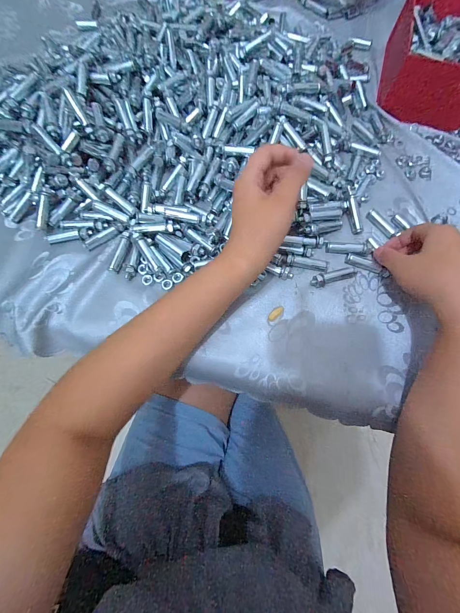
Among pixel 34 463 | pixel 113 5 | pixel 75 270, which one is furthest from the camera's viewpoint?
pixel 113 5

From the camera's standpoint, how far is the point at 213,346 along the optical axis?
294mm

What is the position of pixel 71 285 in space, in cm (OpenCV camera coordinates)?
(-18.0, -2.4, 30.7)

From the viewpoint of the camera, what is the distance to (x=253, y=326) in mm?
297

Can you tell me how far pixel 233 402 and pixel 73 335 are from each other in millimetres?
296

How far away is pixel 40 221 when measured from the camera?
32.3cm

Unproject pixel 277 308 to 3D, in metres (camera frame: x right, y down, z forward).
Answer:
(0.053, 0.002, 0.305)

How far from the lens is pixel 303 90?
1.179 ft

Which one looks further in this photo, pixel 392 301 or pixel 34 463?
pixel 392 301

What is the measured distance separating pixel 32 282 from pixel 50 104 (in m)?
0.212

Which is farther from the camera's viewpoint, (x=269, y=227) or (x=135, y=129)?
(x=135, y=129)

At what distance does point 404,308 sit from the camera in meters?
0.310

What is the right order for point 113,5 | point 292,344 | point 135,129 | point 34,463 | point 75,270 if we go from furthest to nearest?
point 113,5 > point 135,129 > point 75,270 > point 292,344 > point 34,463

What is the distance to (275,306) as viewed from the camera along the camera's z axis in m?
0.307

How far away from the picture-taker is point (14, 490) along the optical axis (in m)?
0.202

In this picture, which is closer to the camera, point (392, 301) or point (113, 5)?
point (392, 301)

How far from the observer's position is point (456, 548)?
21.6 cm

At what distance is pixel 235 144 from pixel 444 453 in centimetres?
40.0

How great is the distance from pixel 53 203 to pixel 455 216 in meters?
0.506

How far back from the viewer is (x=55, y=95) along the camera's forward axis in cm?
32.8

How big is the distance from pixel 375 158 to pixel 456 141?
0.422 feet

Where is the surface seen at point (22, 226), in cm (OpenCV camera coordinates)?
(-25.6, -9.9, 33.5)

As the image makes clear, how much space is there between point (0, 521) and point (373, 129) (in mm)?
581
